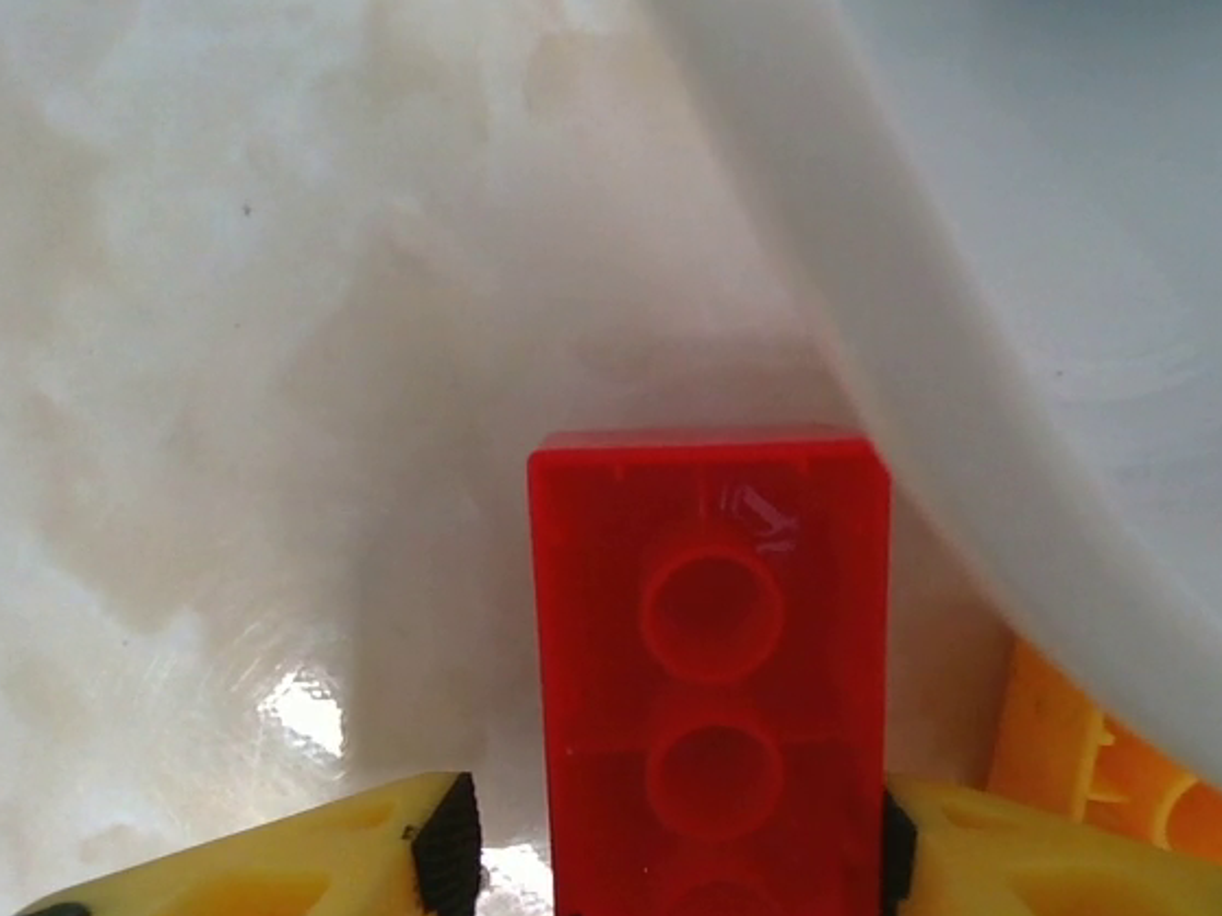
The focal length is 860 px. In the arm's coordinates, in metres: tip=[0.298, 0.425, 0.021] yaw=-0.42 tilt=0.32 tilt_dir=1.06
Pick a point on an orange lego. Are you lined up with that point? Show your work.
Orange lego: at (1081, 777)
Where the gripper would land: (670, 815)
Error right in the image ~ 0.041 m
Error up in the image ~ 0.007 m
Image right, in the arm's axes = (cos(yaw), sin(yaw)) = (cos(-0.42), sin(-0.42)) = (0.913, -0.408)
Image up, in the arm's axes = (-sin(yaw), cos(yaw)) = (0.408, 0.913)
Move = error right * image right + error up * image up = 0.041 * (0.913, -0.408) + 0.007 * (0.408, 0.913) = (0.040, -0.010) m
Target = tip + move = (0.298, 0.425) + (0.040, -0.010) = (0.338, 0.415) m
Length of the move = sqrt(0.040**2 + (-0.010)**2) = 0.041 m
Lined up (within 0.02 m)? 0.041 >= 0.02, so no
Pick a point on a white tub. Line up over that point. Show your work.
White tub: at (1059, 285)
Where the gripper would land: (670, 815)
Error right in the image ~ 0.044 m
Error up in the image ~ 0.057 m
Image right, in the arm's axes = (cos(yaw), sin(yaw)) = (cos(-0.42), sin(-0.42)) = (0.913, -0.408)
Image up, in the arm's axes = (-sin(yaw), cos(yaw)) = (0.408, 0.913)
Move = error right * image right + error up * image up = 0.044 * (0.913, -0.408) + 0.057 * (0.408, 0.913) = (0.063, 0.034) m
Target = tip + move = (0.298, 0.425) + (0.063, 0.034) = (0.361, 0.459) m
Length of the move = sqrt(0.063**2 + 0.034**2) = 0.072 m
Lined up to begin with (within 0.02 m)? 0.072 >= 0.02, so no
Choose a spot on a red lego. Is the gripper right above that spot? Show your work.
Red lego: at (709, 678)
Where the gripper would land: (670, 815)
Error right in the image ~ 0.003 m
Error up in the image ~ 0.020 m
Image right, in the arm's axes = (cos(yaw), sin(yaw)) = (cos(-0.42), sin(-0.42)) = (0.913, -0.408)
Image up, in the arm's axes = (-sin(yaw), cos(yaw)) = (0.408, 0.913)
Move = error right * image right + error up * image up = 0.003 * (0.913, -0.408) + 0.020 * (0.408, 0.913) = (0.011, 0.017) m
Target = tip + move = (0.298, 0.425) + (0.011, 0.017) = (0.309, 0.442) m
Length of the move = sqrt(0.011**2 + 0.017**2) = 0.02025 m
Lined up (within 0.02 m)? 0.02025 >= 0.02, so no
